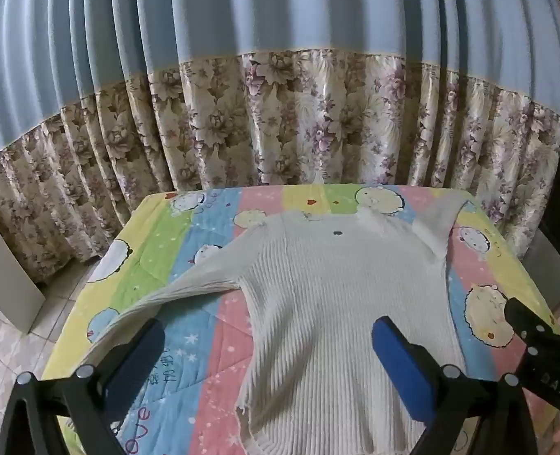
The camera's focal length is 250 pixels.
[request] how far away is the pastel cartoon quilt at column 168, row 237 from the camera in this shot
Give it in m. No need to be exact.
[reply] 0.55
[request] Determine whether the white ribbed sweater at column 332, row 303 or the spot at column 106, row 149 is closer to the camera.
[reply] white ribbed sweater at column 332, row 303
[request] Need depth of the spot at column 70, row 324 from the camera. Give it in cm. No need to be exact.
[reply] 34
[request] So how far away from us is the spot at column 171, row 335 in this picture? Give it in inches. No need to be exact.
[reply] 14
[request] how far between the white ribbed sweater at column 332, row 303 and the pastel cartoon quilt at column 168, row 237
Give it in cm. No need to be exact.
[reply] 40
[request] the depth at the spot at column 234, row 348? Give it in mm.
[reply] 329
